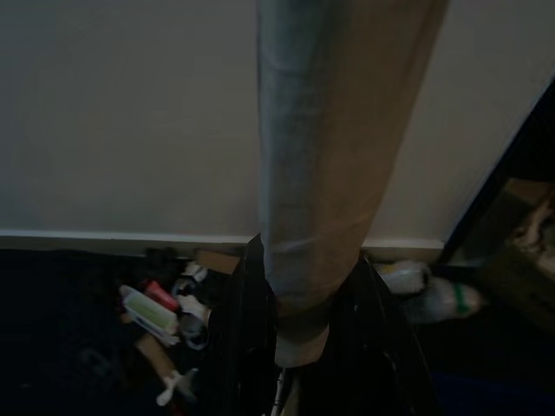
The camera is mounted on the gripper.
What's the distance from my viewpoint to point <331, 272>?
A. 0.121 m B. 0.070 m

B. 0.070 m

Distance of point <360, 262> from the lens?
A. 0.054 m B. 0.079 m

B. 0.079 m

Compute the depth of point <250, 306> in camera coordinates.
A. 0.102 m B. 0.028 m C. 0.043 m D. 0.066 m

D. 0.066 m

What's the camera depth reading for point <89, 315>?
A. 1.111 m B. 0.369 m C. 0.640 m

C. 0.640 m

